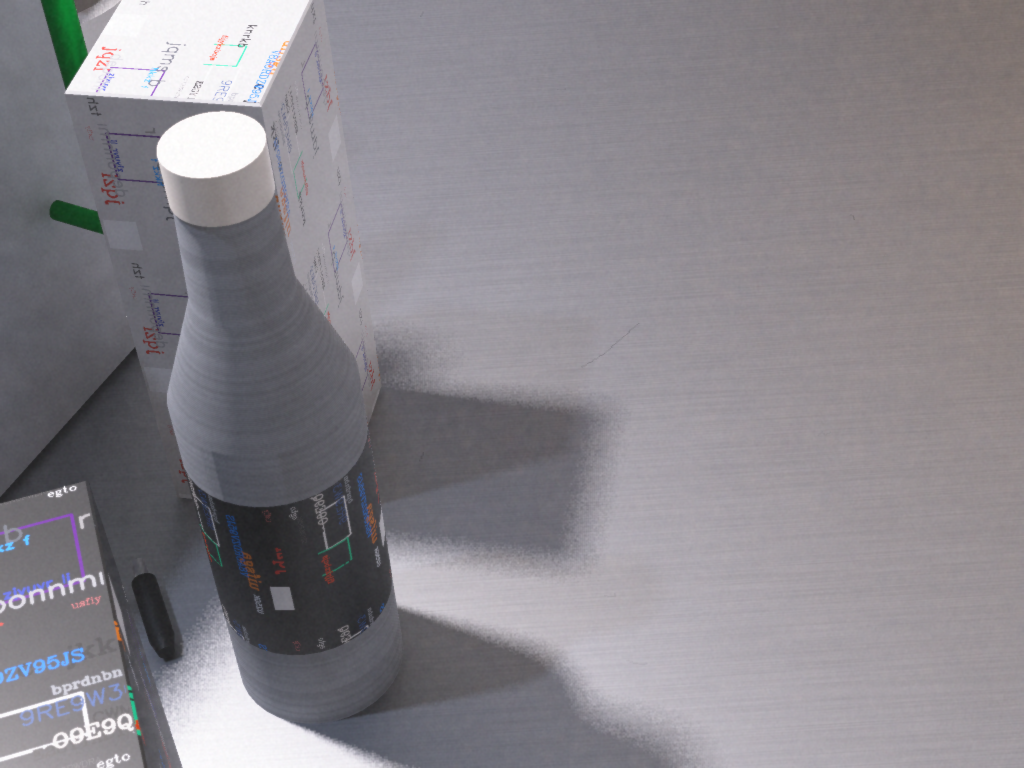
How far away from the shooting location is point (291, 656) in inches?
23.72

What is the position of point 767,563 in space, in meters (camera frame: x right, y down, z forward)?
(0.096, 0.067, 0.670)

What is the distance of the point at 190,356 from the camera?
528 mm

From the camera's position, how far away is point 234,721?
24.89 inches

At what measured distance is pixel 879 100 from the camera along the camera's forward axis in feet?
2.864

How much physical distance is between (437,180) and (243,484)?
33.3 cm

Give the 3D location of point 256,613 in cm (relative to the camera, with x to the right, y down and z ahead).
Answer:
(-8.4, 7.6, 59.0)

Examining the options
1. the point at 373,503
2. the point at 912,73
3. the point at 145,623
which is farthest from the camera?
the point at 912,73

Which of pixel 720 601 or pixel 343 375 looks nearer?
pixel 343 375

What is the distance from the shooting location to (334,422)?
54.0cm

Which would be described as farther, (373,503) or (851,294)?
(851,294)

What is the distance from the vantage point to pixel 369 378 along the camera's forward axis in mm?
727

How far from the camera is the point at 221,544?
0.571 meters

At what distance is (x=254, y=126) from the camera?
494mm

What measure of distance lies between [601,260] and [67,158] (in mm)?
240

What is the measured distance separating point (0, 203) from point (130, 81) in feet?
0.374

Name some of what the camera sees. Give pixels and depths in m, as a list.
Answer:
- bottle (274, 440): 0.531 m

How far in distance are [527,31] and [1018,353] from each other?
12.88 inches
